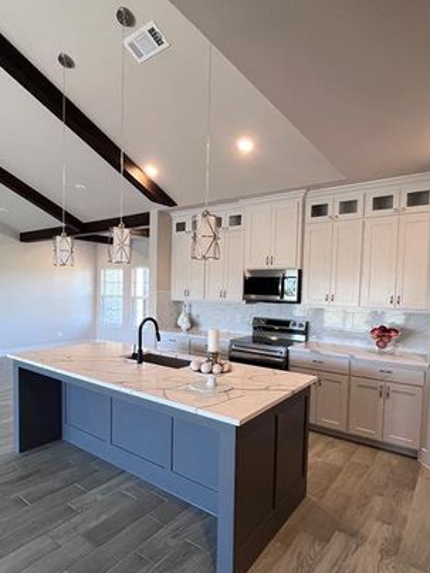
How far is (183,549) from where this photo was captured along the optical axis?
201cm

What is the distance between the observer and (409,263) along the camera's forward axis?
3709 millimetres

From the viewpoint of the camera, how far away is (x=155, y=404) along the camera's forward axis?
2.07 meters

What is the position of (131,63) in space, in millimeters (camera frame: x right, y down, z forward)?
(-711, -1858, 3084)

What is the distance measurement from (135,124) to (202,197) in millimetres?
1336

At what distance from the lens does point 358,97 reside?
228cm

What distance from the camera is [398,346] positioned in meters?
4.02

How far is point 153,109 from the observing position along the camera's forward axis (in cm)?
358

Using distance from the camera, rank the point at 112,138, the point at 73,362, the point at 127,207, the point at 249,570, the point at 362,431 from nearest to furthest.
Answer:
the point at 249,570 < the point at 73,362 < the point at 362,431 < the point at 112,138 < the point at 127,207

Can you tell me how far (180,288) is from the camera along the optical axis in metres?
5.43

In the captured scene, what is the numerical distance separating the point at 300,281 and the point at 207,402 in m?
2.73

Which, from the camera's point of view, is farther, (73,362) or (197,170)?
(197,170)

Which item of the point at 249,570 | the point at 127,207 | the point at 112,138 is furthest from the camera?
the point at 127,207

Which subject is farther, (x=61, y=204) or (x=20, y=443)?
(x=61, y=204)

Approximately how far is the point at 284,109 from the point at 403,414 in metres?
2.89

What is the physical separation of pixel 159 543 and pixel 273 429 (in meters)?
0.98

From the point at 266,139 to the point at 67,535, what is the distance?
3.62 m

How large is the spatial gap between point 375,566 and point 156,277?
4.26 metres

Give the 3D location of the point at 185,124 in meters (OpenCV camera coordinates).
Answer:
(-0.31, -1.61, 3.66)

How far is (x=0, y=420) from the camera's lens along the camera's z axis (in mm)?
3863

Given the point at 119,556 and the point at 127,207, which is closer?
the point at 119,556

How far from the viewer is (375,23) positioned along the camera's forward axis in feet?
5.55

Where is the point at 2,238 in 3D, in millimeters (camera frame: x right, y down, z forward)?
(-4435, -959, 7281)
